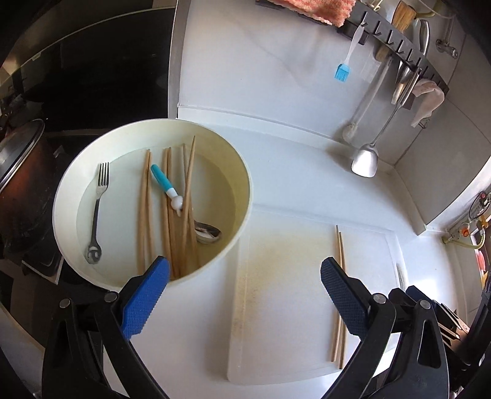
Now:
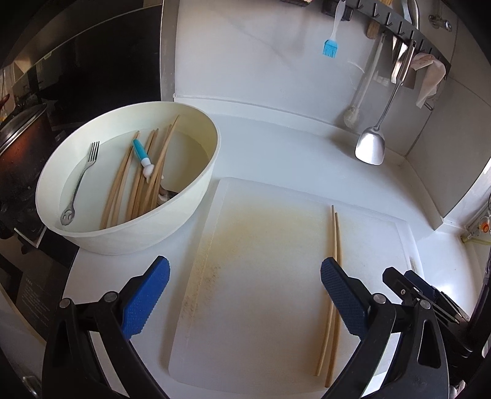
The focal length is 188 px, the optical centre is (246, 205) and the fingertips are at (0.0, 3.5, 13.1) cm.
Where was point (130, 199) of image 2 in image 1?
[163, 235]
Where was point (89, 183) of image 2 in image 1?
[107, 213]
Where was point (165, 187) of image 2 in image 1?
[198, 220]
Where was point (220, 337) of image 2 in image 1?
[264, 344]
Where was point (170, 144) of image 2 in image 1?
[193, 171]
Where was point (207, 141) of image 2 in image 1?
[228, 167]
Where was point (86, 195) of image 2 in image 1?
[109, 228]
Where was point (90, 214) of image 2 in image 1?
[120, 251]
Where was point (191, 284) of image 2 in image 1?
[237, 307]
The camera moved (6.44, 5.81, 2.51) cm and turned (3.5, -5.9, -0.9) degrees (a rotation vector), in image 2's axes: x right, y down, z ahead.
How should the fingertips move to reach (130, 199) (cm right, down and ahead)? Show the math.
In image 1: (163, 235)
Lens distortion: too large to triangulate
Depth: about 20.9 cm
Right of the camera: about -14.9 cm
Down from the camera: about -0.8 cm
Offset = (right, down, depth) - fingertips = (-14.9, -0.8, 20.9) - (0.0, 3.5, 13.1) = (-14.9, -4.3, 7.8) cm
Between the fingers? no
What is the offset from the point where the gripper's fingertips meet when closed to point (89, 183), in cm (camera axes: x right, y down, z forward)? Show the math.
In image 1: (107, 213)
Lens distortion: too large to triangulate
Depth: about 21.4 cm
Right of the camera: about -24.3 cm
Down from the camera: about -3.3 cm
Offset = (right, down, depth) - fingertips = (-24.3, -3.3, 21.4) - (0.0, 3.5, 13.1) = (-24.3, -6.8, 8.3) cm
Between the fingers? no
